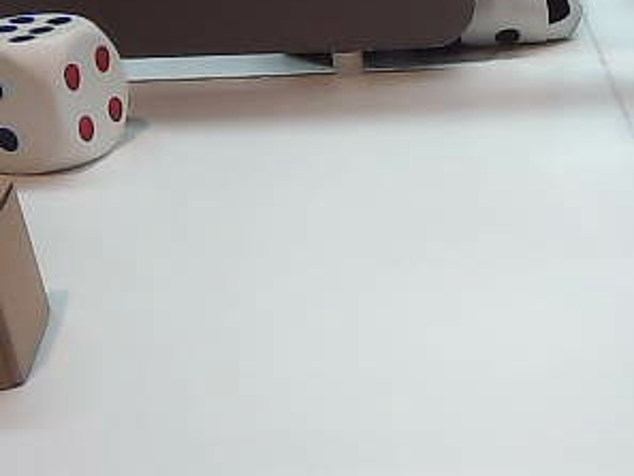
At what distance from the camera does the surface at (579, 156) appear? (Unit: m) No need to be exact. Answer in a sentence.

Looking through the camera, the surface at (579, 156) is about 0.59 m away.

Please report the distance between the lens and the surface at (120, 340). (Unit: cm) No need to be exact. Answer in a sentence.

Looking through the camera, the surface at (120, 340) is about 45 cm away.

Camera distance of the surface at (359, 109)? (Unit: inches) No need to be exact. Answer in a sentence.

The camera is separated from the surface at (359, 109) by 28 in.

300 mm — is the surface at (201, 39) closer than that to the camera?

no

